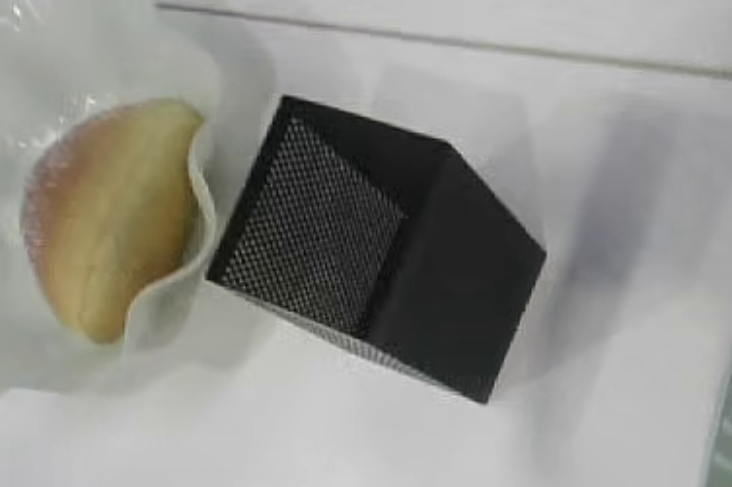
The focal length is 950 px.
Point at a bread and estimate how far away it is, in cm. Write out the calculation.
Position in the image: (108, 221)
Endpoints: (100, 342), (115, 110)
Span in the image = √((115 - 100)² + (342 - 110)²) = 232 px
Physical span ≈ 10.6 cm
Depth = focal length × physical span / span in the image = 950 × 10.6 / 232 = 43.4 cm
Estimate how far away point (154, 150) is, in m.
0.437
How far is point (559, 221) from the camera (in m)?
0.413
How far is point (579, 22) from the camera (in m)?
0.429
